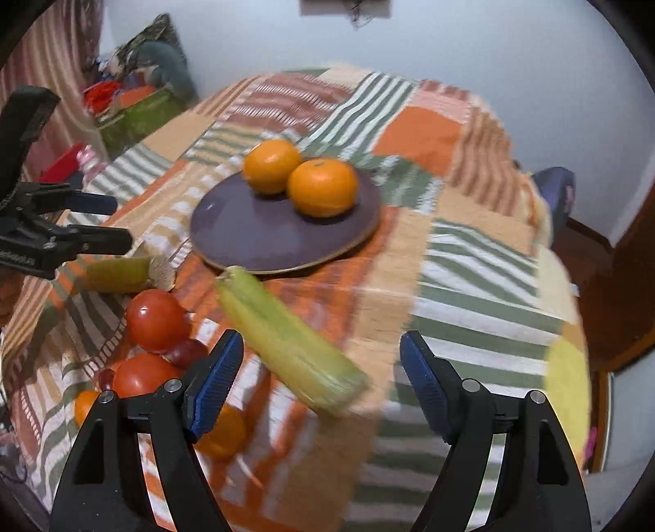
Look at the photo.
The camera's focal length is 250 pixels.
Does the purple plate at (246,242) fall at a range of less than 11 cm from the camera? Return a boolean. False
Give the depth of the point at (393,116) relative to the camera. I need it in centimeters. 35.2 cm
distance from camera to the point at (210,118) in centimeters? 38.5 cm
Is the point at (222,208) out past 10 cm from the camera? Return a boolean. True
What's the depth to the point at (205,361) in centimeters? 8.6 cm
